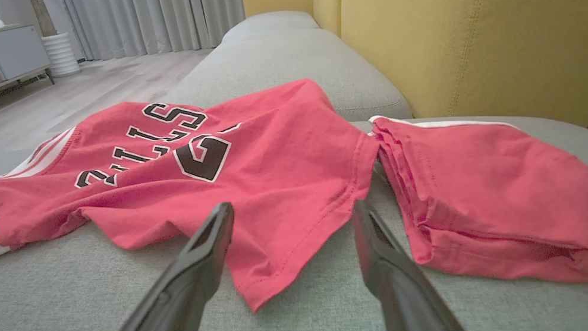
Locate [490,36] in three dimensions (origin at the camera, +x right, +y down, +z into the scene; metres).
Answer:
(0.308, -0.202, 0.474)

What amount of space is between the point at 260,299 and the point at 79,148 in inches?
11.24

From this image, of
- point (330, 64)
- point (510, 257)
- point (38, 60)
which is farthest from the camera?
point (38, 60)

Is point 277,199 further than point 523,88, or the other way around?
point 523,88

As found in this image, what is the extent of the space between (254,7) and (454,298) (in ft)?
9.969

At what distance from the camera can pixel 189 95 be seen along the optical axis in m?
0.633

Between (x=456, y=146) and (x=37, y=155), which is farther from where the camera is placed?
(x=37, y=155)

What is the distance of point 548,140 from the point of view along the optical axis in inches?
13.37

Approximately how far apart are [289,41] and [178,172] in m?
0.918

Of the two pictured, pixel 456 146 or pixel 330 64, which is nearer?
pixel 456 146

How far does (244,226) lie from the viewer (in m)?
0.194

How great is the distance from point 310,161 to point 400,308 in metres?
0.181

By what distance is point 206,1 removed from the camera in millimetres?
3303

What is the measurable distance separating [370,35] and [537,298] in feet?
3.054

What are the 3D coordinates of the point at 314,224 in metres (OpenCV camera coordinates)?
(0.013, 0.039, 0.190)

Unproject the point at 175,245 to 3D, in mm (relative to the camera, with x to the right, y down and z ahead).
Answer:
(-86, 58, 207)

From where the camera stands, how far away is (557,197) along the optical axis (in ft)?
0.619

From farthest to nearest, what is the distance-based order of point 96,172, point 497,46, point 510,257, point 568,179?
point 497,46 > point 96,172 > point 568,179 > point 510,257

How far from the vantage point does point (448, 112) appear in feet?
1.812

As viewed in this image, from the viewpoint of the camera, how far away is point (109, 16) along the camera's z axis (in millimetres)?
3297

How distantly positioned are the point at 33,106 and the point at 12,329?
255.7 cm

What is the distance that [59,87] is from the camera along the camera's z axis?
2.449m

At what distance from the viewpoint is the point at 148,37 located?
11.238 feet
